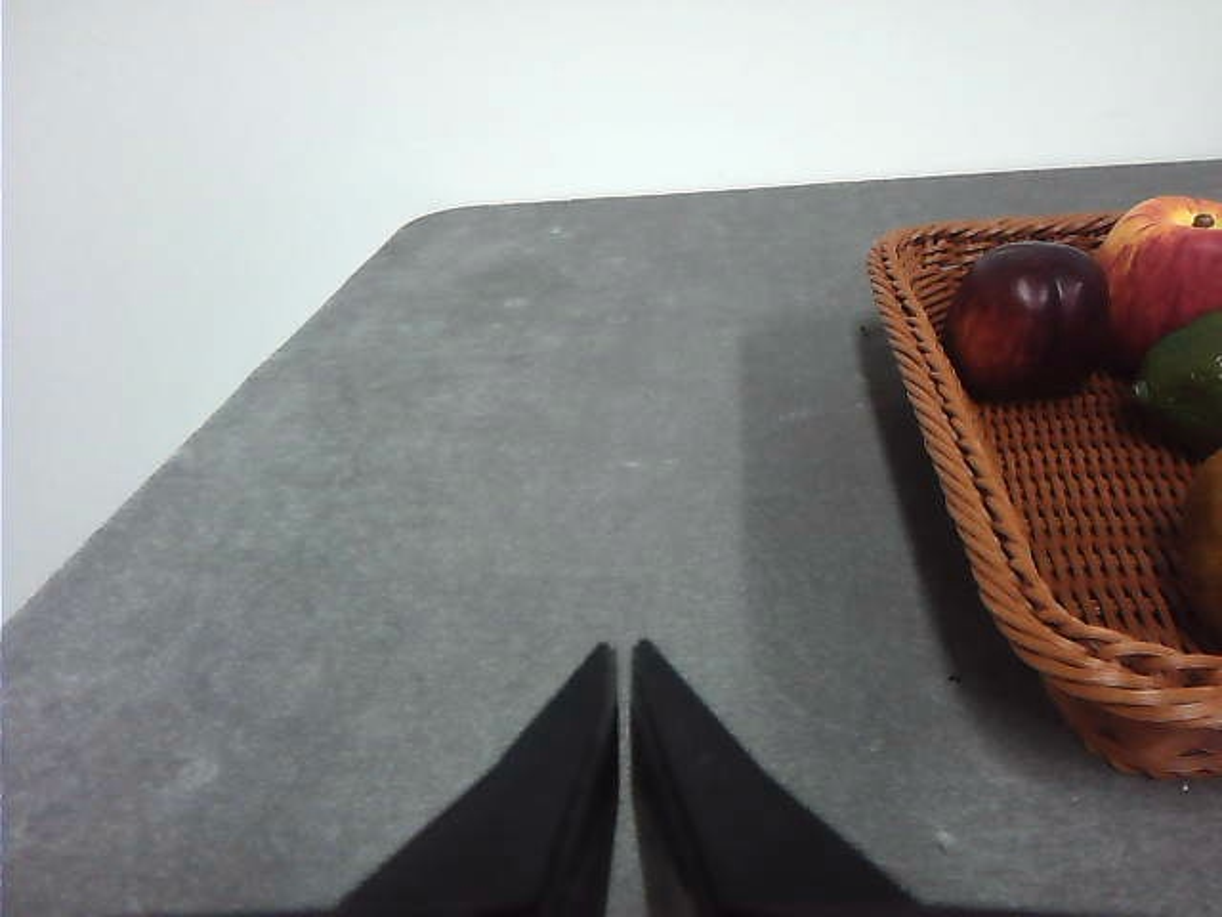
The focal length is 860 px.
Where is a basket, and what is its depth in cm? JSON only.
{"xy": [1041, 497], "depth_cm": 31.5}
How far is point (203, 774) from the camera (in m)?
0.259
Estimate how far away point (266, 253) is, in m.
0.768
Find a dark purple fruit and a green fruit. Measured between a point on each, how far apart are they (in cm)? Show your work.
Dark purple fruit: at (1030, 318), depth ≈ 33.9 cm
Green fruit: at (1188, 375), depth ≈ 30.6 cm
Gap in the image plane ≈ 4.8 cm
Depth gap = 33.9 - 30.6 = 3.3 cm
Distance = √(gap in the image plane² + depth gap²) = √(4.8² + 3.3²) = 5.8 cm
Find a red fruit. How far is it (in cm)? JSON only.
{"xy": [1165, 268], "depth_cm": 33.7}
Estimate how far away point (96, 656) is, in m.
0.308
